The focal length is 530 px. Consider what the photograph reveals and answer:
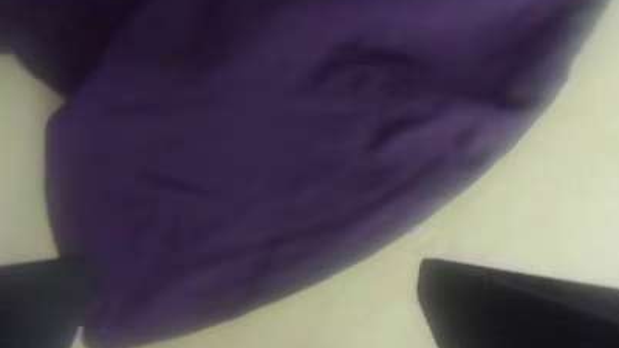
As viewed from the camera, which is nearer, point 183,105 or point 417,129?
point 417,129

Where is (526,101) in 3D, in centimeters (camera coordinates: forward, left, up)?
(19.3, -8.5, 2.7)

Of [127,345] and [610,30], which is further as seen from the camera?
[127,345]

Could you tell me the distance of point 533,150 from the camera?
0.19 m

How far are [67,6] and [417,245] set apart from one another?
0.24 meters

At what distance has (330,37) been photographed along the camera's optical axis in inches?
8.26

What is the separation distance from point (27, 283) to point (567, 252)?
0.18 m

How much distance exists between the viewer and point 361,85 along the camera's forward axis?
0.21 meters

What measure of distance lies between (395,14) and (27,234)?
0.719ft

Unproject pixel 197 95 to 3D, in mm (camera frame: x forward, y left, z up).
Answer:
(223, 48, 34)

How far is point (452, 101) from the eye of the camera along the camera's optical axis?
19.8cm

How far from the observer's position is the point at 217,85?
22.1 centimetres

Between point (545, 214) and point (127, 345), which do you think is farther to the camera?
point (127, 345)

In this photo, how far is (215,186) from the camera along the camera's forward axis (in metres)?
0.22

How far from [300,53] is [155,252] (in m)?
0.10

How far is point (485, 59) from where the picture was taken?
200 mm

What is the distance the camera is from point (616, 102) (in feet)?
0.61

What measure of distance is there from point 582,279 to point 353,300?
88 mm

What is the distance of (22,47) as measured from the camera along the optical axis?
0.958 ft

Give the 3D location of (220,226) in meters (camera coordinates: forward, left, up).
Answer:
(0.215, 0.036, -0.022)

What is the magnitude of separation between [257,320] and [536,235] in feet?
0.38
